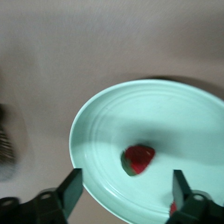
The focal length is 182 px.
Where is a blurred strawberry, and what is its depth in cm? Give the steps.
Position in the image: (137, 159)
Edge pixels: (124, 170), (148, 146)
Size in pixels = √((148 - 124)² + (170 - 146)²) = 34 px
Real size ≈ 3.5 cm
Depth = focal length · real size / size in pixels = 182 · 3.5 / 34 = 18.7 cm
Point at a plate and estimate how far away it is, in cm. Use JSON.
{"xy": [198, 136], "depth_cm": 17.8}
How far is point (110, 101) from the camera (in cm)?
18.0
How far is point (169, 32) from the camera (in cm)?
14.9
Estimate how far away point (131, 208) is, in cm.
24.0
